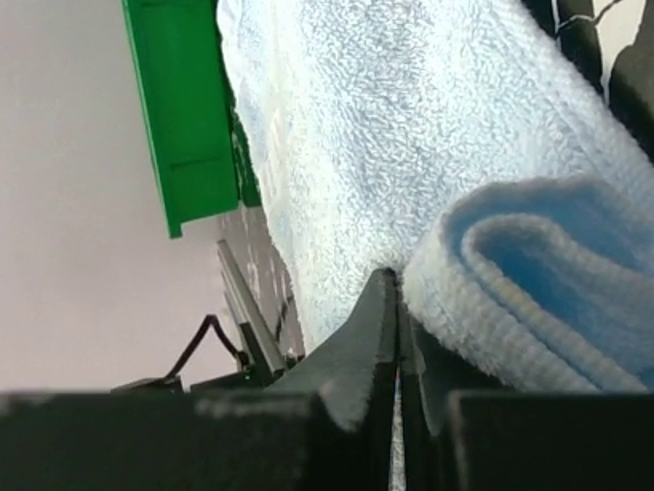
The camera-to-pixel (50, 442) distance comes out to 3.6 cm.
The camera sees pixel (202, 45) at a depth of 48.9 cm.
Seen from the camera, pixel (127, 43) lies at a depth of 74.0 cm.
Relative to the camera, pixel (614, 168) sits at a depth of 9.0 cm.
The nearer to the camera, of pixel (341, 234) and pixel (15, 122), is pixel (341, 234).
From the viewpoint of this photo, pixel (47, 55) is 72.4 cm away.
